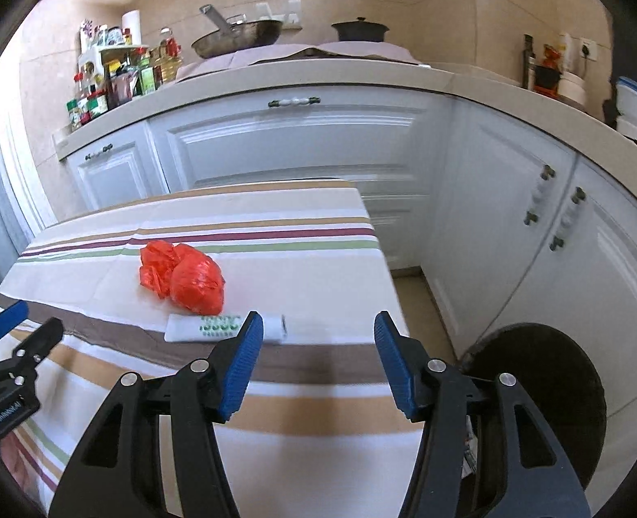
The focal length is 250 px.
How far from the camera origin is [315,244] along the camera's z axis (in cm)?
23.1

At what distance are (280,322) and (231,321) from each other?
3.4 centimetres

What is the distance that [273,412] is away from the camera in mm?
123

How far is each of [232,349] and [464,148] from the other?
2.194 ft

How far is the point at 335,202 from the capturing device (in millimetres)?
290

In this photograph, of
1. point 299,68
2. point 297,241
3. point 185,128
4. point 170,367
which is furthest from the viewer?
point 185,128

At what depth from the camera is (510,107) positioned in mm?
302

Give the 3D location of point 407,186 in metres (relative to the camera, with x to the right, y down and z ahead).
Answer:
(0.260, -0.212, 0.682)

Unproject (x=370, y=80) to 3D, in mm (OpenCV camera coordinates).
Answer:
(118, -406, 462)

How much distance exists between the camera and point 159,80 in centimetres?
59.1

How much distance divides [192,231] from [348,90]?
47.5 cm

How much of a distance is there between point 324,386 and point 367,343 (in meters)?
0.040

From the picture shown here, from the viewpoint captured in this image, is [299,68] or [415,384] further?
[299,68]

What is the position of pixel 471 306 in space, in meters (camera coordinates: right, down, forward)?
(0.409, 0.129, 0.577)

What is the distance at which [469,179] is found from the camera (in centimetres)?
52.4

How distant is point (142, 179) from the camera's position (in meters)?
0.572

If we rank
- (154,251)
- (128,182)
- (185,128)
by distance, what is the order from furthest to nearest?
(128,182) > (185,128) > (154,251)

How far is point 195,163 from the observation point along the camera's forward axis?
0.582 m

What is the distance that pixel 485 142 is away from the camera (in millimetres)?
429

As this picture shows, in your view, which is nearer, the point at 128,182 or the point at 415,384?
the point at 415,384

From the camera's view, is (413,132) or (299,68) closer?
(299,68)

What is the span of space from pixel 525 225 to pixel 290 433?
50.4 centimetres

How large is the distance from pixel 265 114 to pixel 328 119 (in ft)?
0.499
